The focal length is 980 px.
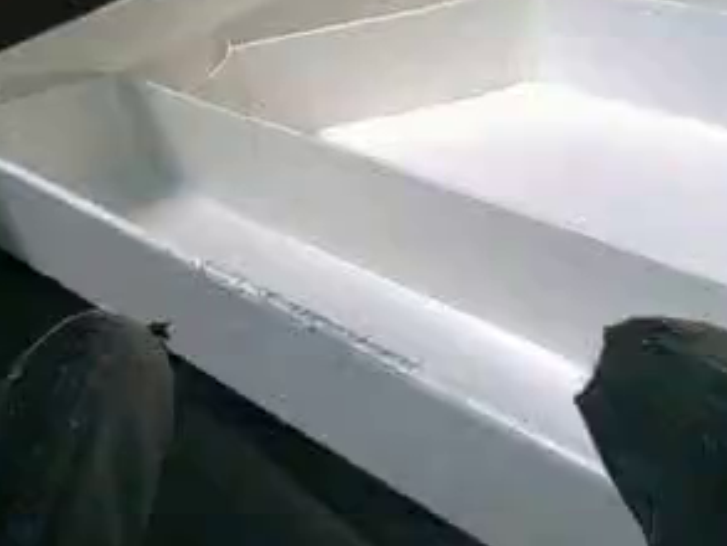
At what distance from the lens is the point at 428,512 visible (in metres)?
0.19

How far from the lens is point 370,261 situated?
261 millimetres

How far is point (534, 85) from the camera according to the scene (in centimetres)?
33.8

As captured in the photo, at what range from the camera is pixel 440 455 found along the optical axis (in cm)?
18.2

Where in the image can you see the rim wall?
(351, 338)
